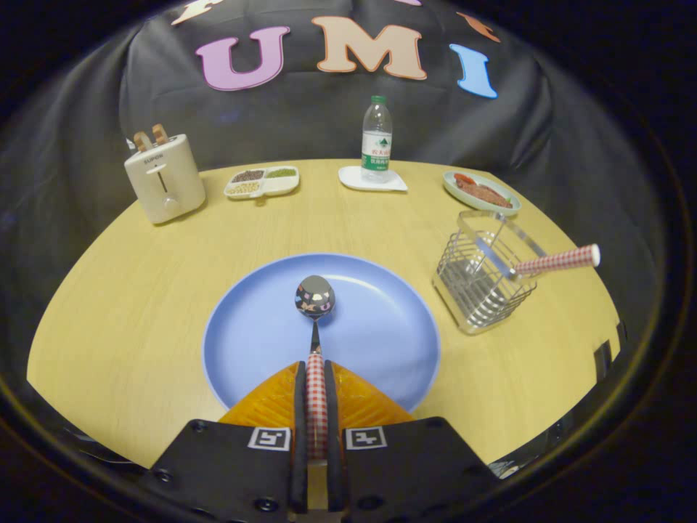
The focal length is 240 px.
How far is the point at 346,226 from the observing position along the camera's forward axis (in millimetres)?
374

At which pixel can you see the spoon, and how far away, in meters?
(315, 298), 0.205 meters

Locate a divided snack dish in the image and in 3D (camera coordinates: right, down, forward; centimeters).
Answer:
(261,183), at (-18.1, -19.5, 46.1)

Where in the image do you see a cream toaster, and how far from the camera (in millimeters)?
(165, 178), 304 millimeters

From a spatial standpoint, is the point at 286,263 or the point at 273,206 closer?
the point at 286,263

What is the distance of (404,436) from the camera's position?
0.191 ft

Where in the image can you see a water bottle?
(376,139)

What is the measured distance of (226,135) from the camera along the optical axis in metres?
0.586

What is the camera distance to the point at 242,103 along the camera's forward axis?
51.3cm

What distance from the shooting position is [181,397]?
0.472 ft

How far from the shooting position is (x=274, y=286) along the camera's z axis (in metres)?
0.252

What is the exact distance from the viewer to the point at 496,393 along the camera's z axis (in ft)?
0.549

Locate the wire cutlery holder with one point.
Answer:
(481, 280)

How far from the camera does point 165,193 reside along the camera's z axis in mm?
325

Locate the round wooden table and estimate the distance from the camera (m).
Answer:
(139,290), 0.235 m

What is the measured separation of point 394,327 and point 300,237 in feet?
0.667

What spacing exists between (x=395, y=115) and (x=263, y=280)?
0.693 m

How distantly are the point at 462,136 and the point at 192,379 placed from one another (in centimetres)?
95.6

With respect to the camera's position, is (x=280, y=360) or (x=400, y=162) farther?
(x=400, y=162)

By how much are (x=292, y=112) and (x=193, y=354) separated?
2.421 ft

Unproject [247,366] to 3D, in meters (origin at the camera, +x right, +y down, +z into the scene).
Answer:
(-0.088, 0.108, 0.178)

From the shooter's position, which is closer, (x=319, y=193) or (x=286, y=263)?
(x=286, y=263)

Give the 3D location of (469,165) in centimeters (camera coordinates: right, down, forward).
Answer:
(45.3, -39.8, 72.2)
